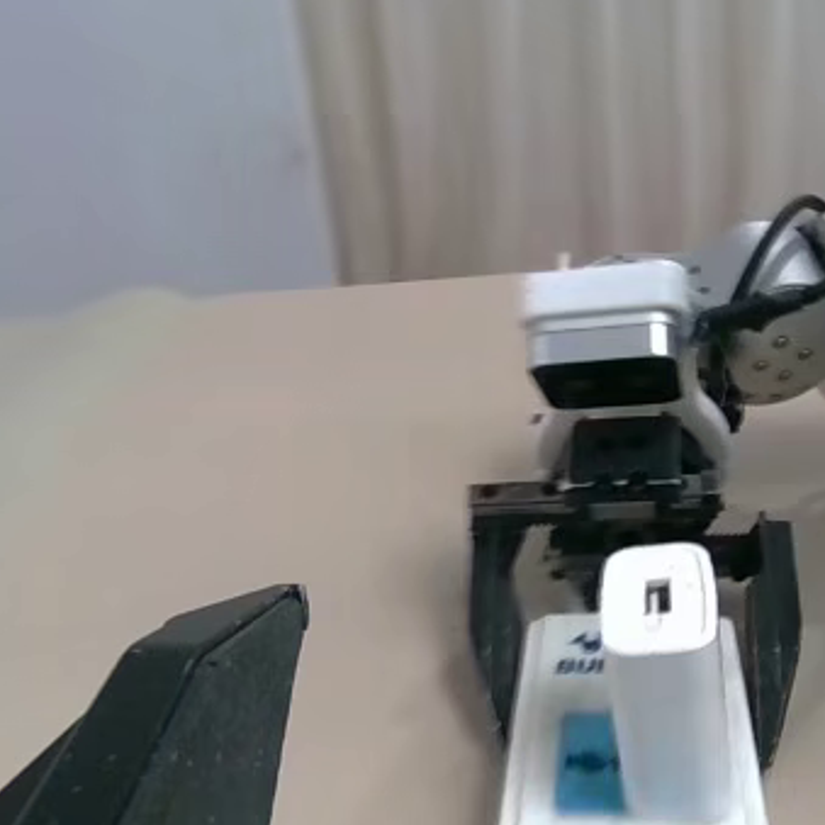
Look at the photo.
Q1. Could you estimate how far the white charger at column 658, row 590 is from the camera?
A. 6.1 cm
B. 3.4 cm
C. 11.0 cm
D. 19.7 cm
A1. D. 19.7 cm

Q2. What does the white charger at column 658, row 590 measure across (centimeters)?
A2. 2.2 cm

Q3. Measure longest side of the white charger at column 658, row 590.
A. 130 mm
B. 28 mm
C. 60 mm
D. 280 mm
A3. C. 60 mm

